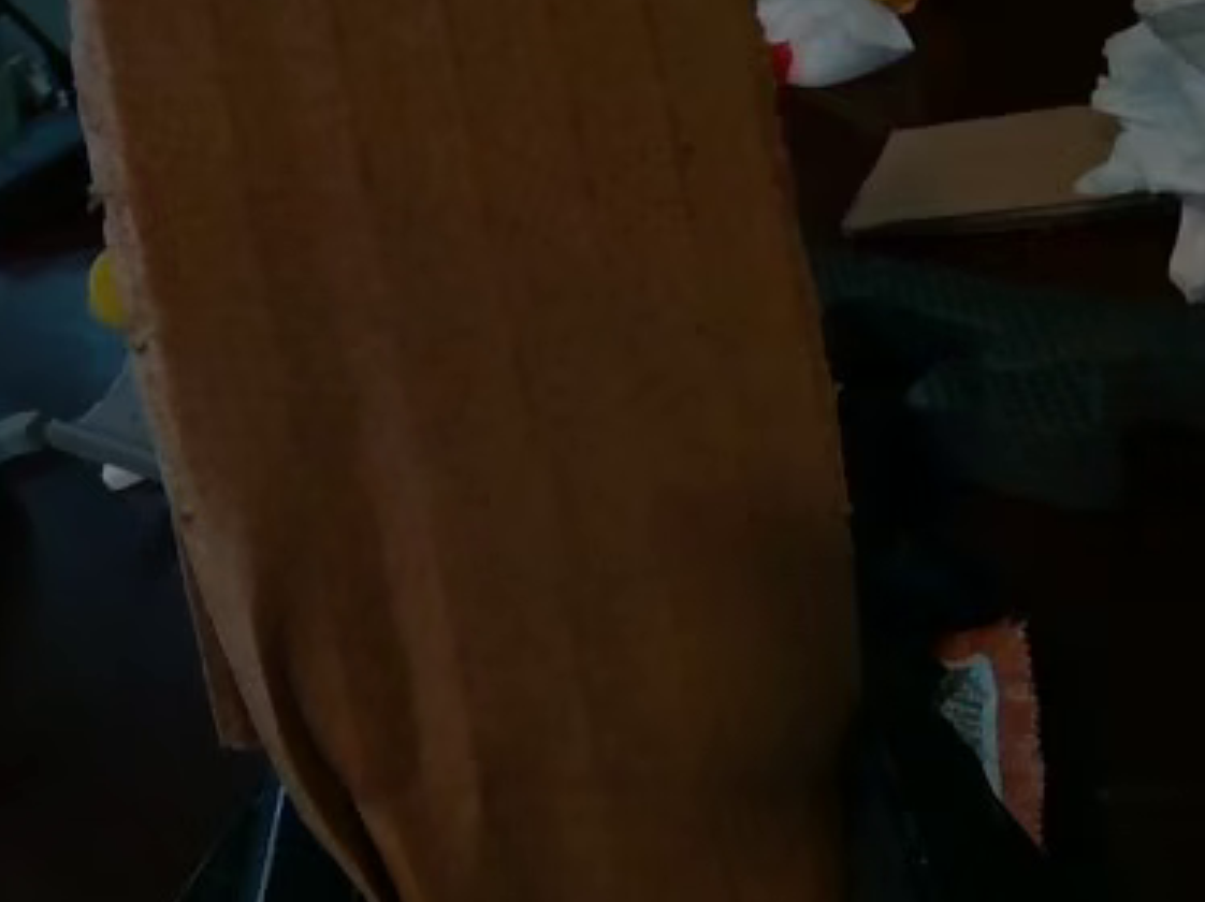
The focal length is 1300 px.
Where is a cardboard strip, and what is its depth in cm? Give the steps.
Pixel: (462, 372)
Opposite edges: (178, 528), (833, 402)
Apparent span = sqrt((833 - 178)^2 + (528 - 402)^2) = 667 px
Actual span ≈ 3.8 cm
Distance from the camera = focal length * actual span / apparent span = 1300 * 3.8 / 667 = 7.4 cm
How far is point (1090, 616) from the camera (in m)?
0.192
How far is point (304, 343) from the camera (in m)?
0.069
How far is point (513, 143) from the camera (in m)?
0.072
